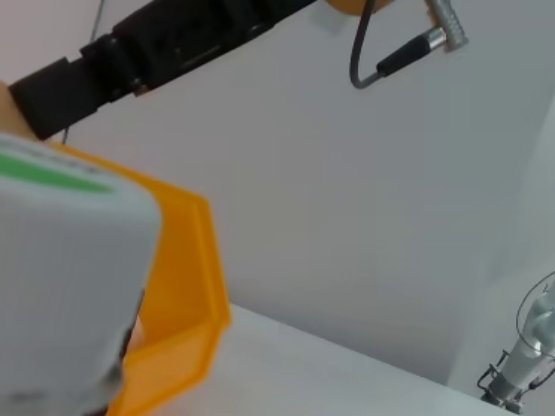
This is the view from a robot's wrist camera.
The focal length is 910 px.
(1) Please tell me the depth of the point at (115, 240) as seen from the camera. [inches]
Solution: 3.1 in
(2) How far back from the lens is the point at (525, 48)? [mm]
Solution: 756 mm
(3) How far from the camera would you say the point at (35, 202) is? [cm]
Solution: 7.3 cm
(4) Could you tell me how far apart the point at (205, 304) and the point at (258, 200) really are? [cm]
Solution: 32.1 cm
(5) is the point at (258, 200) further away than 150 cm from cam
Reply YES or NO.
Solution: NO
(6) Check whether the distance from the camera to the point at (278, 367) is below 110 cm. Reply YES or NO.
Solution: YES
